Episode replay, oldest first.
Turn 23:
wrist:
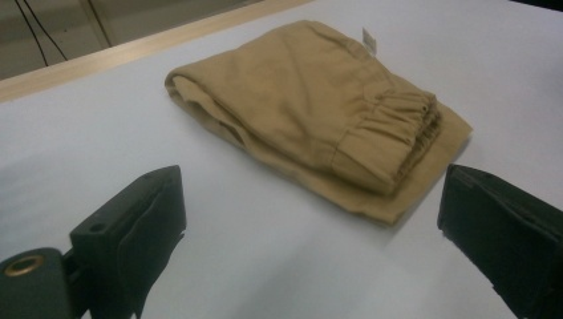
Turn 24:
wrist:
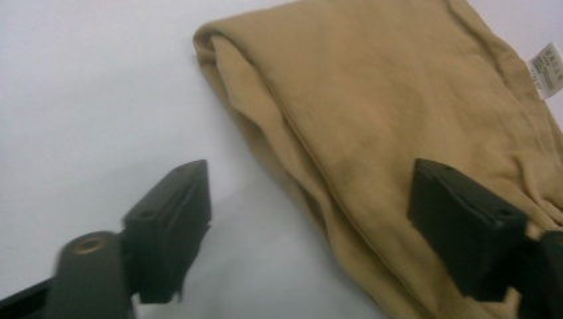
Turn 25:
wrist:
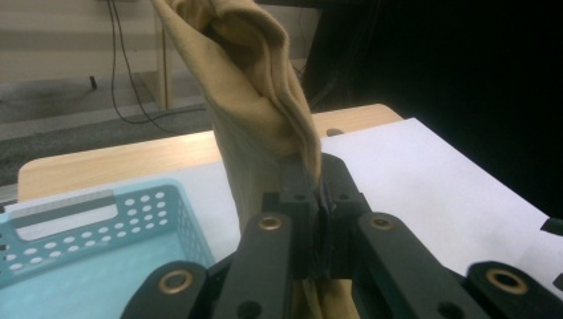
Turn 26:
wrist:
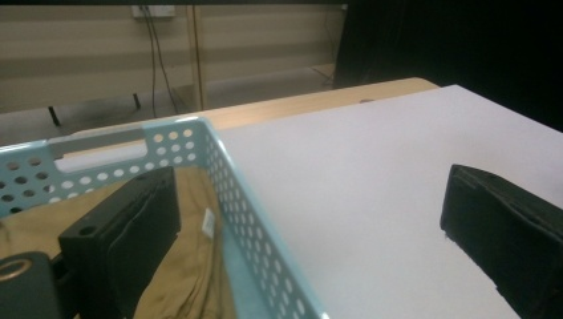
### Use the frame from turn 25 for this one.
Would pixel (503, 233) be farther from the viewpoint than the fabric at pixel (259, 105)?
yes

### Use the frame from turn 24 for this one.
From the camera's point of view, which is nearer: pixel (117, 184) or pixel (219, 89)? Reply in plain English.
Pixel (117, 184).

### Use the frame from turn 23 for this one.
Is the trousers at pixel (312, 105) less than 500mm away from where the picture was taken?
yes

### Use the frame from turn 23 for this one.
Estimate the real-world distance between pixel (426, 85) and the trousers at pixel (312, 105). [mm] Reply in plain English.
Straight line: 134mm.

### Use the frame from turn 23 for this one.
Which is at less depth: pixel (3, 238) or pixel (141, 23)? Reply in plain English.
Pixel (3, 238) is closest.

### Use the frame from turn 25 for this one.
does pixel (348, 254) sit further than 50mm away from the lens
yes

